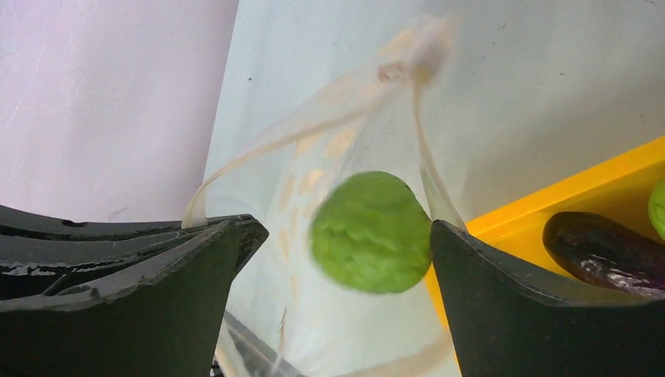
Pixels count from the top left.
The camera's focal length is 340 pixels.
Q1. Estimate the true distance between pixel (448, 147) and the green round fruit at pixel (371, 231).
A. 5.0 cm
B. 10.2 cm
C. 2.5 cm
D. 20.9 cm
A1. D. 20.9 cm

Q2. Tell me how far into the scene pixel (303, 179) sits, measured from the camera.
A. 27.0 cm
B. 74.7 cm
C. 44.9 cm
D. 16.2 cm
A2. C. 44.9 cm

Q3. I need the actual distance from the yellow tray at pixel (550, 192) to the eggplant at pixel (604, 255), not the on-screen one.
A. 22.3 cm
B. 10.6 cm
C. 47.3 cm
D. 5.0 cm
A3. D. 5.0 cm

